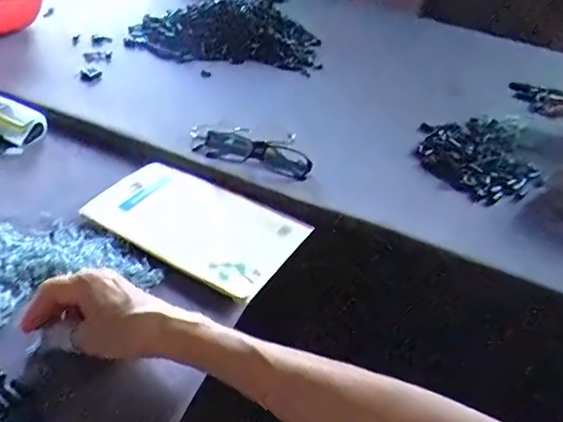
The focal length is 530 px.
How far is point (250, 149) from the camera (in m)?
0.634
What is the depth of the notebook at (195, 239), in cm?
54.7
